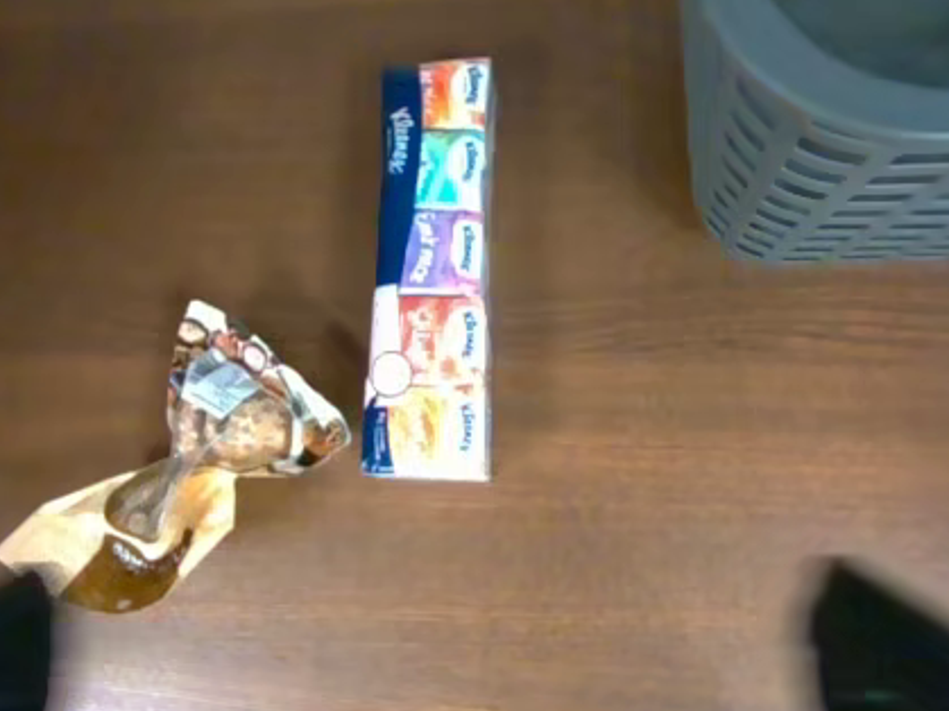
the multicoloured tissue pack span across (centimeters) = 6.6
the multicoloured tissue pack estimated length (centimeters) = 26.5
